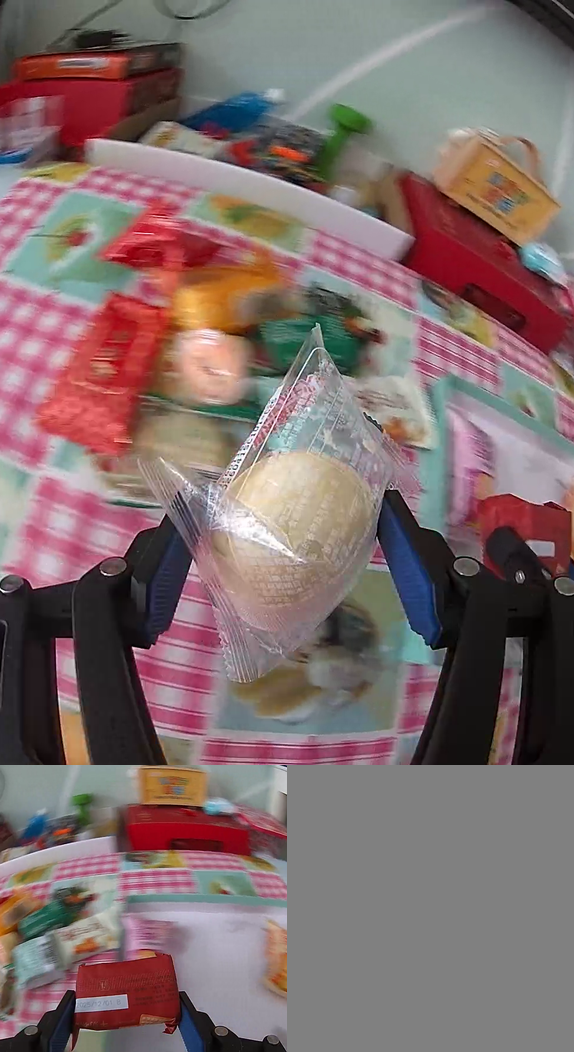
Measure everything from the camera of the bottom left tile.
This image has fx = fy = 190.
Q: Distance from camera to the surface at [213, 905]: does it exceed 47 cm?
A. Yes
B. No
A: B
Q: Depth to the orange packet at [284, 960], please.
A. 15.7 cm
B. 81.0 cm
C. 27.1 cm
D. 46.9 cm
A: A
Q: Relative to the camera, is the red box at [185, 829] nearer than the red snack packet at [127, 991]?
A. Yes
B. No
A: B
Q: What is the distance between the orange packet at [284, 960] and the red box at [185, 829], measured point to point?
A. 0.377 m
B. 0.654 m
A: A
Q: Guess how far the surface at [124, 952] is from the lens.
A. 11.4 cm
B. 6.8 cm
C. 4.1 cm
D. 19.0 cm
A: D
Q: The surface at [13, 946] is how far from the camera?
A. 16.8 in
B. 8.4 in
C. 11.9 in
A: B
